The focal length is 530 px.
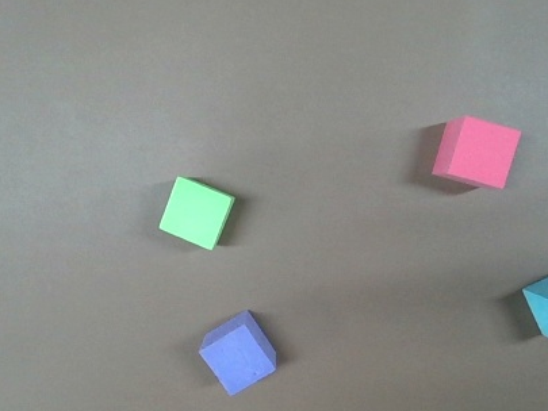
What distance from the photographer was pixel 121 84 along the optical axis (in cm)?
59.9

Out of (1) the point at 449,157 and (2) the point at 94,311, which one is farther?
(2) the point at 94,311

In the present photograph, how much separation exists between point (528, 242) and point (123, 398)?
51.4cm

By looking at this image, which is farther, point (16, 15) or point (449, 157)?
point (16, 15)

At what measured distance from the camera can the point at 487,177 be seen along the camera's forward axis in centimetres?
54.6

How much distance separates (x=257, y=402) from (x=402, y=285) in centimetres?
22.2

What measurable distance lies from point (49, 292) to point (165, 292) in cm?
13.9

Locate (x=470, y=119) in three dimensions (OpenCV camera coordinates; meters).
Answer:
(0.198, -0.086, 0.544)

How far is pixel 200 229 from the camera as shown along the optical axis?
0.54 m

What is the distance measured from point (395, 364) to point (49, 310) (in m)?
0.42

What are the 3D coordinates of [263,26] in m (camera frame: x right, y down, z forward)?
(-0.013, -0.197, 0.598)

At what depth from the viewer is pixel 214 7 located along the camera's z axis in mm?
597

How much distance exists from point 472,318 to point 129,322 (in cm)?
40.7

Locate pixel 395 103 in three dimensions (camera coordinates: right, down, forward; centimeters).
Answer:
(13.6, -11.3, 60.2)

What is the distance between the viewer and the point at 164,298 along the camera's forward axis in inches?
24.00

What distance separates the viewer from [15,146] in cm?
60.0

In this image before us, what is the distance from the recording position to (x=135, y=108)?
60.0 centimetres

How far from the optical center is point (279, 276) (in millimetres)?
609

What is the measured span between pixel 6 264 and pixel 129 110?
0.767ft

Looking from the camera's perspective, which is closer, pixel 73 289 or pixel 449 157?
pixel 449 157

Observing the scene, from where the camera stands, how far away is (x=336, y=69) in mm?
600
